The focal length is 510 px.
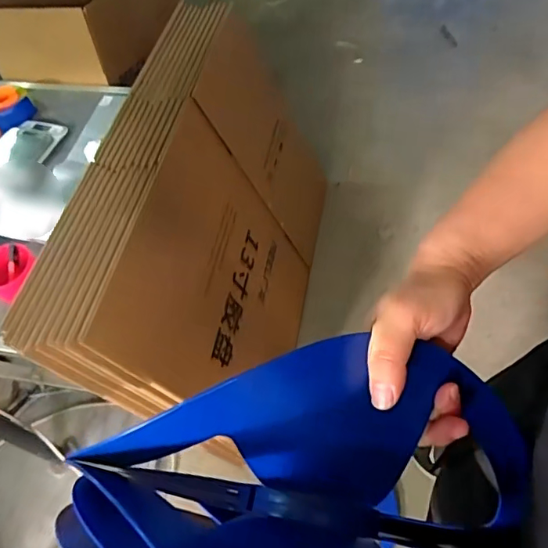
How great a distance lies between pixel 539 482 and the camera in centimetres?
27.4

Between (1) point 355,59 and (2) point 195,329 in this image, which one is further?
(1) point 355,59

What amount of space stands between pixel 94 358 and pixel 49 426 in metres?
0.61

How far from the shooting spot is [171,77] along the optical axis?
1.03 metres

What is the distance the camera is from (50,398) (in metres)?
1.36

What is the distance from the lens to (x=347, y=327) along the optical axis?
4.545ft

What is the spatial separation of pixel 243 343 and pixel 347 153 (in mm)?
782

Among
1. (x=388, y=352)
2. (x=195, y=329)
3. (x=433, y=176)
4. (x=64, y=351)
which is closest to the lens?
(x=388, y=352)

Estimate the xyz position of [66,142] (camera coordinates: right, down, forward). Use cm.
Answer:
(-55.2, -35.4, 136.1)

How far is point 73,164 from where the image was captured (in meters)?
1.24

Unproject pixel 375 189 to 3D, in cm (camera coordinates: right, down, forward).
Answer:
(33.9, -28.4, 165.5)

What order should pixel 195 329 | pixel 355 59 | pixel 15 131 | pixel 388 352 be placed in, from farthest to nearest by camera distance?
pixel 355 59 → pixel 15 131 → pixel 195 329 → pixel 388 352

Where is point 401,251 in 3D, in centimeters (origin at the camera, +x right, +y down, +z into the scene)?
(37.6, -6.7, 147.6)

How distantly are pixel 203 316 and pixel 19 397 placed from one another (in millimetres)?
698

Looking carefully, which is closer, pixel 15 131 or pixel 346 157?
pixel 15 131

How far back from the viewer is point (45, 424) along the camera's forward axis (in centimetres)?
131.2

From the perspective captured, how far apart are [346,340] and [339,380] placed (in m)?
0.03

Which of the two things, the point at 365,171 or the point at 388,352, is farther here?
the point at 365,171

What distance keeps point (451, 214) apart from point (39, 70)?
1466mm

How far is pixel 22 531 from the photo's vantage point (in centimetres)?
123.0

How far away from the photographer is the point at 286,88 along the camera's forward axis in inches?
63.04

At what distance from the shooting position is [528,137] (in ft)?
1.10

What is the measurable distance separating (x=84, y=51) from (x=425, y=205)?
1106 millimetres
